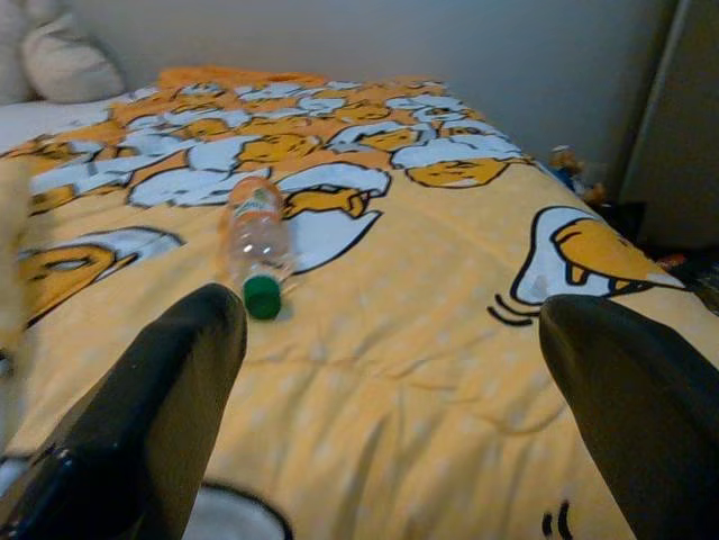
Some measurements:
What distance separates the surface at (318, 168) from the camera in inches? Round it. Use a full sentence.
The surface at (318, 168) has a depth from the camera of 24 inches.
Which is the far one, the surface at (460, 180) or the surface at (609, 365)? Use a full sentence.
Of the surface at (460, 180) and the surface at (609, 365), the more remote from the camera is the surface at (460, 180).
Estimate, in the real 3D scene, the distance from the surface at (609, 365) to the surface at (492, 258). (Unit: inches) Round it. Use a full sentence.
The actual distance between the surface at (609, 365) and the surface at (492, 258) is close to 13 inches.
